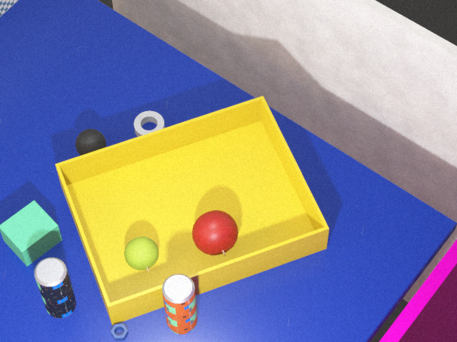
depth from camera for the nut @ [119, 328]
(in feet) Tell me briefly. Answer: Looks like 6.4 ft.
depth from camera for the can @ [55, 287]
(in feet) Tell me briefly. Answer: Looks like 6.2 ft.
depth from camera for pixel [185, 159]
(in feet) Tell me briefly. Answer: Looks like 7.0 ft.
